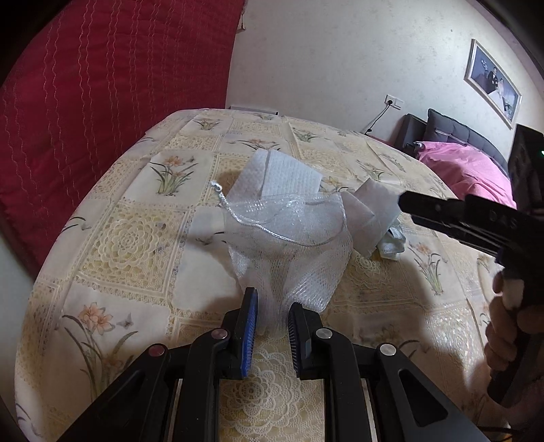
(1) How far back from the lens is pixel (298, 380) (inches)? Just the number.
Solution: 4.1
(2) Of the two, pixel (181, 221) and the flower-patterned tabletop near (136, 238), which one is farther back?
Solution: pixel (181, 221)
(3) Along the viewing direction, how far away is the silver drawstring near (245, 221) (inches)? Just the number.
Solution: 6.2
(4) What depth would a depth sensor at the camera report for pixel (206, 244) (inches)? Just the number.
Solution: 6.2
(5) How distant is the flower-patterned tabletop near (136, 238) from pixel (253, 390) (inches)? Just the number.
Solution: 5.6
